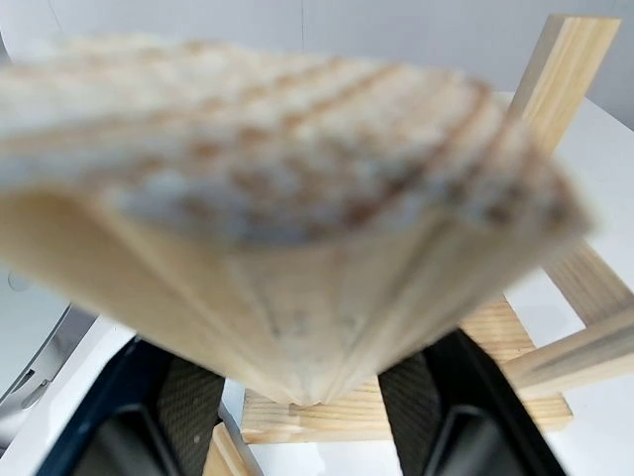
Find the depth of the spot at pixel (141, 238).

It's roughly 6.3 centimetres from the lens.

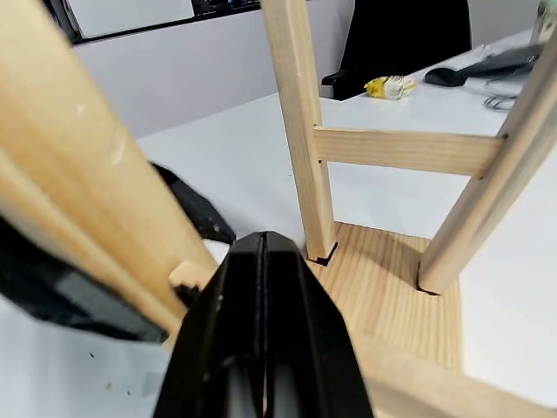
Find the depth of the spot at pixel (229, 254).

It's roughly 8.1 centimetres from the lens.

